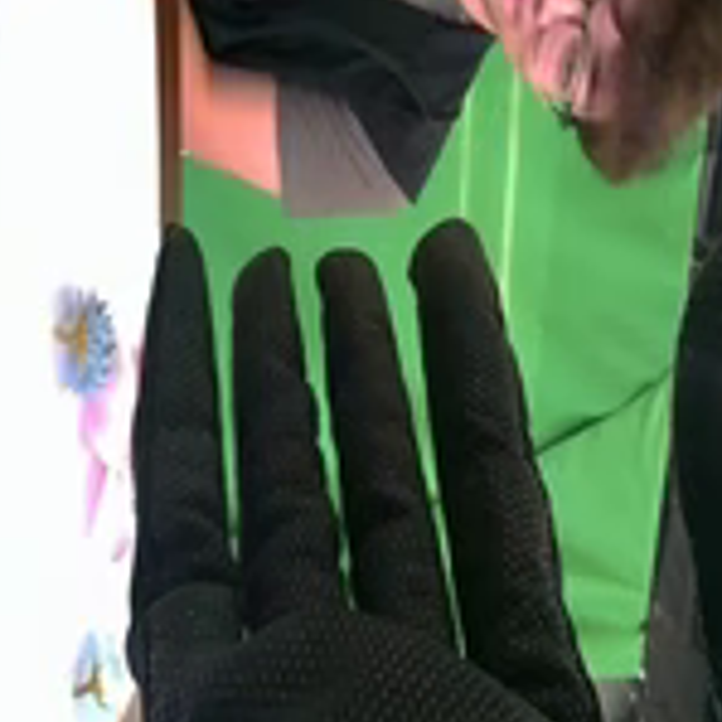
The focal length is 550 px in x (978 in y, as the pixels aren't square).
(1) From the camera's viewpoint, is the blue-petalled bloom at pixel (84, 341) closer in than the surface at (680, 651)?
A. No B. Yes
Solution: B
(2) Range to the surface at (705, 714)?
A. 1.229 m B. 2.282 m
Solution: B
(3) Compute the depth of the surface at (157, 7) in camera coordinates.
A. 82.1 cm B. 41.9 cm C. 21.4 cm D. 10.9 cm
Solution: B
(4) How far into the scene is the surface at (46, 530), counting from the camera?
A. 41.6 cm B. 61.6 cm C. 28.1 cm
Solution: C
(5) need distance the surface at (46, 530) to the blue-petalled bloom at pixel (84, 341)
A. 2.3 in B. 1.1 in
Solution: A
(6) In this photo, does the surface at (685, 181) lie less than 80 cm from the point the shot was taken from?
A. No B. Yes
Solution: A
